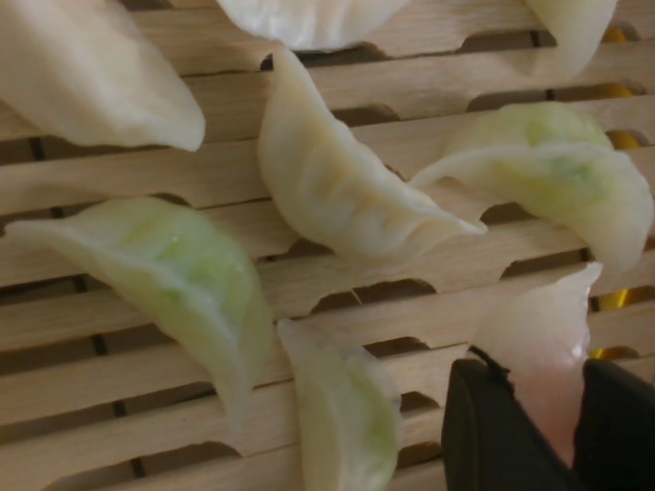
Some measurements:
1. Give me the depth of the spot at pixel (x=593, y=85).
Depth: 0.167 metres.
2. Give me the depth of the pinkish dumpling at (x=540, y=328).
Depth: 0.107 metres.
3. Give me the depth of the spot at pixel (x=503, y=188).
Depth: 0.149 metres.
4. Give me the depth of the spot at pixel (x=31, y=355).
Depth: 0.131 metres.
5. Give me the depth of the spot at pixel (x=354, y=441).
Depth: 0.142 metres.
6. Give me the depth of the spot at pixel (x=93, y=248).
Depth: 0.111 metres.
